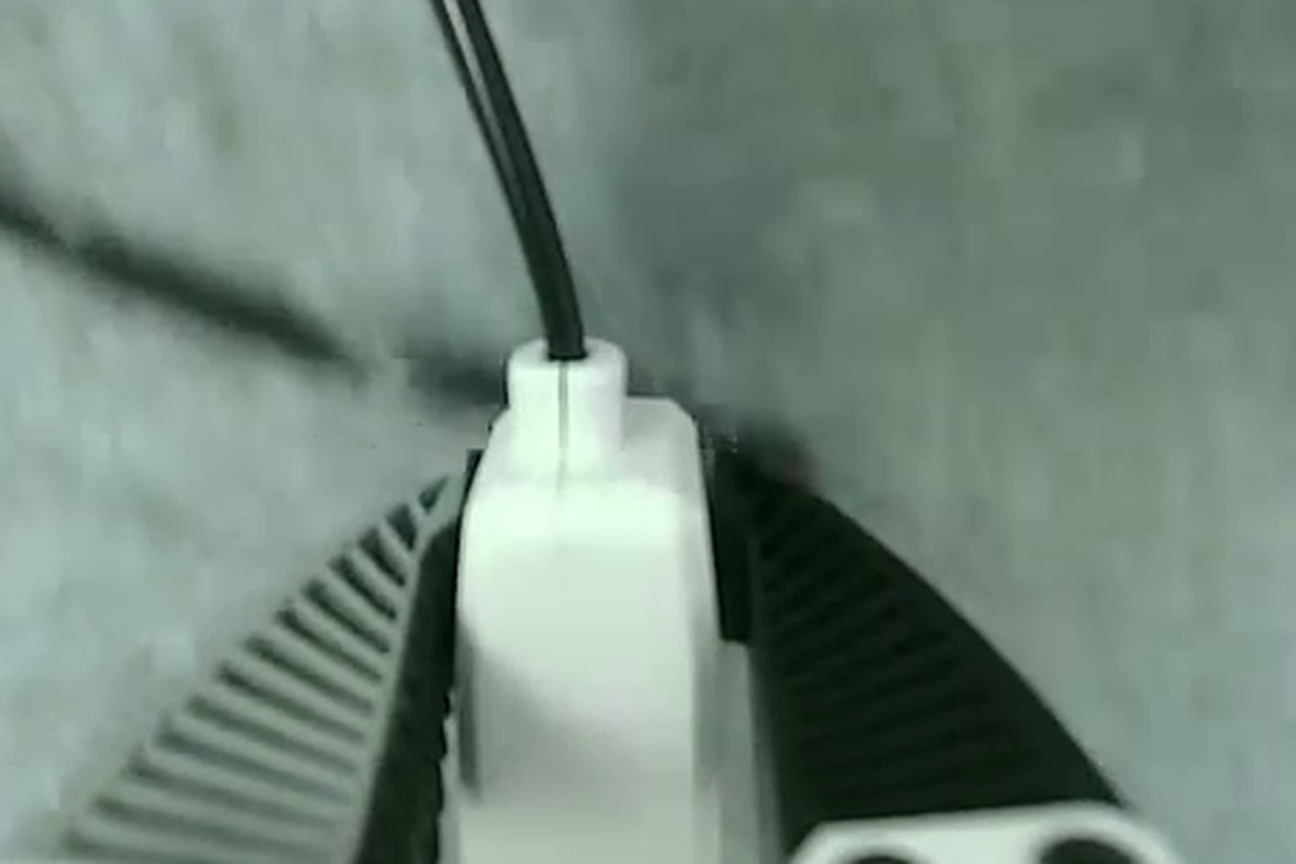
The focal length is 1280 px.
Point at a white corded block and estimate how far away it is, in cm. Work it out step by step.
Location: (585, 577)
Opposite edges: (458, 645), (718, 645)
Apparent span = 718 - 458 = 260 px
Real span ~ 2.1 cm
Depth = focal length * real span / apparent span = 1280 * 2.1 / 260 = 10.3 cm
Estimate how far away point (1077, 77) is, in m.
0.13
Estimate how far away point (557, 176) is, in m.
0.14
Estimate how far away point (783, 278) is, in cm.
13.9
